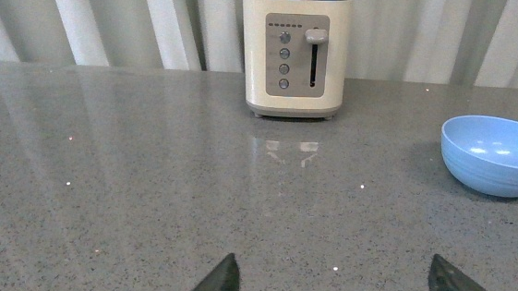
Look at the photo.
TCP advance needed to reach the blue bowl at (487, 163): 248 millimetres
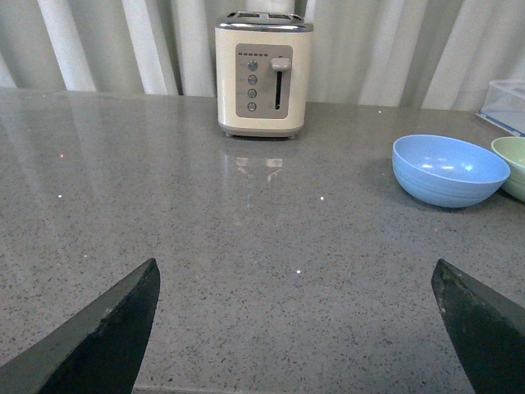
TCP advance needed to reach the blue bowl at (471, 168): 317 millimetres
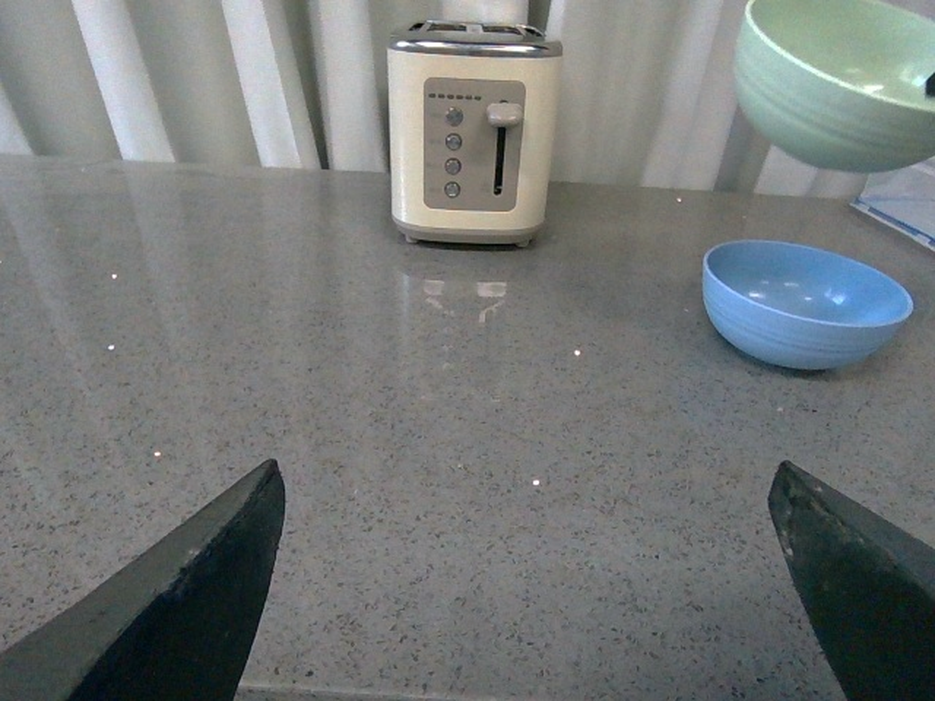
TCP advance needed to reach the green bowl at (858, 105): 222 millimetres
